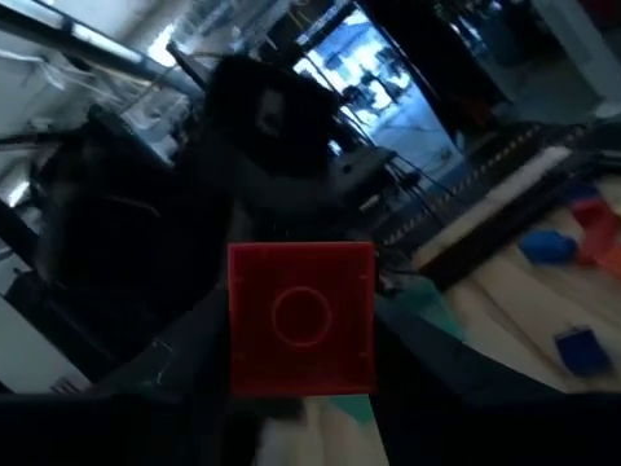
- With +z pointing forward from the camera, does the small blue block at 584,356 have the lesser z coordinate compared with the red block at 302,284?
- No.
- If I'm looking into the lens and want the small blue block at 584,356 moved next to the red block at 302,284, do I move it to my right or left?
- Right.
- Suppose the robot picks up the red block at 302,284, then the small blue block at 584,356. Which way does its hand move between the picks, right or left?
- Right.
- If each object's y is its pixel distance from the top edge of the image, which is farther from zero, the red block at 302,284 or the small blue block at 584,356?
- The small blue block.
